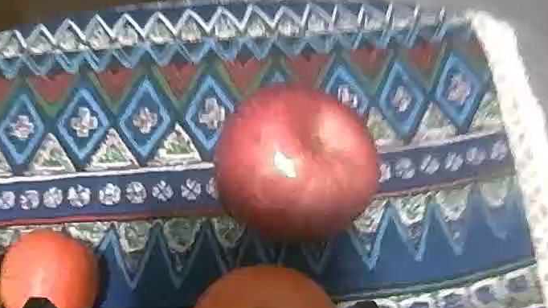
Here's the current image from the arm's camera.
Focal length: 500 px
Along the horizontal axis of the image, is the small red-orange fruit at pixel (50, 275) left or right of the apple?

Left

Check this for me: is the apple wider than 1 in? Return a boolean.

True

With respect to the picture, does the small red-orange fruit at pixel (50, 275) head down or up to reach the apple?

Up

